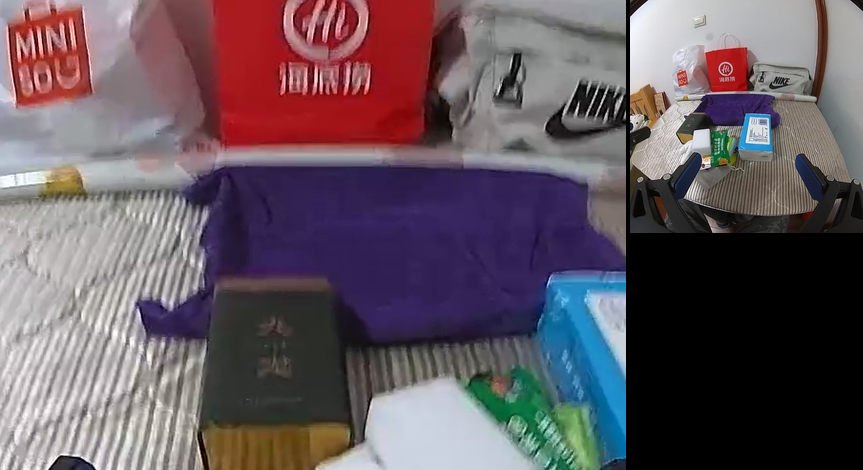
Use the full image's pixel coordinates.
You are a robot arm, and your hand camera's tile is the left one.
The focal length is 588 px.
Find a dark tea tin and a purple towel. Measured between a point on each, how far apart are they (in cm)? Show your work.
Dark tea tin: pixel (275, 382), depth ≈ 30.6 cm
Purple towel: pixel (406, 239), depth ≈ 51.6 cm
Gap across the image ≈ 13.1 cm
Depth gap = 51.6 − 30.6 = 21.0 cm
Distance = √(gap across the image² + depth gap²) = √(13.1² + 21.0²) = 24.8 cm
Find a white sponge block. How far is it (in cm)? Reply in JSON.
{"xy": [450, 459], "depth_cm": 26.2}
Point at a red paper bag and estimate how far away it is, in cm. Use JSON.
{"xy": [326, 14], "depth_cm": 54.4}
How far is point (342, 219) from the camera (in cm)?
53.9
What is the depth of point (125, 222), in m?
0.528
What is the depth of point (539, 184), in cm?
56.4
